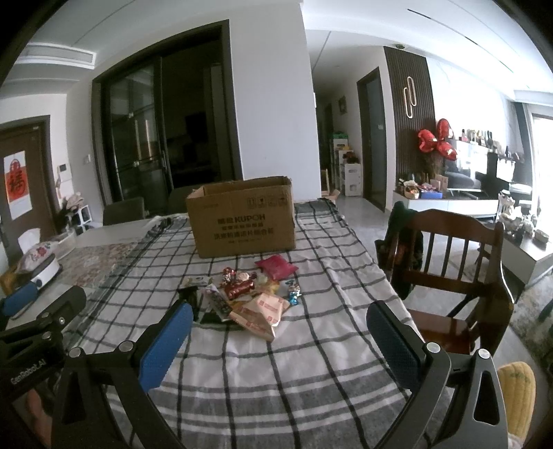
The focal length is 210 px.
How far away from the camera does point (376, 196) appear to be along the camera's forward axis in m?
3.09

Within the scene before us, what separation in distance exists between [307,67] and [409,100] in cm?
147.5

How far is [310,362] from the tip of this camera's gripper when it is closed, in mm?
148

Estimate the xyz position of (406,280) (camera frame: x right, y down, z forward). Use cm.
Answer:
(35.0, 11.7, 50.8)

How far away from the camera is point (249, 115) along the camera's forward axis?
1.37 metres

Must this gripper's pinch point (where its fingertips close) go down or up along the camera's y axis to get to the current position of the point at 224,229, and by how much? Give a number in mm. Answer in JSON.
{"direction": "up", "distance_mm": 54}

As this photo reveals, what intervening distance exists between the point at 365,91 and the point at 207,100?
8.703 feet

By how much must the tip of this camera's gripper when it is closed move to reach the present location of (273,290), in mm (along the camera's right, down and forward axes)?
(-11, 50, 210)

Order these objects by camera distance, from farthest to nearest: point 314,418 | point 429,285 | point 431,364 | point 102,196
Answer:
point 102,196 > point 429,285 > point 314,418 > point 431,364

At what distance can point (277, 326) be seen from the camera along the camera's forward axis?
0.914 feet

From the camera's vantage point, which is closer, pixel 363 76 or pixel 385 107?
pixel 385 107

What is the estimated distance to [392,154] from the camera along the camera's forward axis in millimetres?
2215

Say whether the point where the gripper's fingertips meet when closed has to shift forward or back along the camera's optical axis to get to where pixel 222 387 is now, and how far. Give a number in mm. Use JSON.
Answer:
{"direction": "forward", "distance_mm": 63}

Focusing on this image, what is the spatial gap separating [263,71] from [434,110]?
2.23 metres

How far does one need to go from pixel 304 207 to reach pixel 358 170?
3111 mm

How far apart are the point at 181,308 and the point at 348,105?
14.504 feet

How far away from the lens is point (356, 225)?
2434 millimetres

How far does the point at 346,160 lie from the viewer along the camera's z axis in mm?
3548

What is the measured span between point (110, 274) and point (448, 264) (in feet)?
7.43

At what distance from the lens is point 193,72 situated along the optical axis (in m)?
1.35

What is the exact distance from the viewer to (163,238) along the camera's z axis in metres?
0.63

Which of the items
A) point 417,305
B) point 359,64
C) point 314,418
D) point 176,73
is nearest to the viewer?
point 314,418

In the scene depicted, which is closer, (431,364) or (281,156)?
(431,364)

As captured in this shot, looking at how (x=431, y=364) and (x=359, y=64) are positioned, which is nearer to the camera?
(x=431, y=364)

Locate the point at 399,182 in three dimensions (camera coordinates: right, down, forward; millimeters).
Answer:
(1438, -668, 2222)

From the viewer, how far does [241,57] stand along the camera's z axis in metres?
1.16

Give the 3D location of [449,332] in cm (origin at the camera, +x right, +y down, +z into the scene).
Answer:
(50.4, 28.3, 43.6)
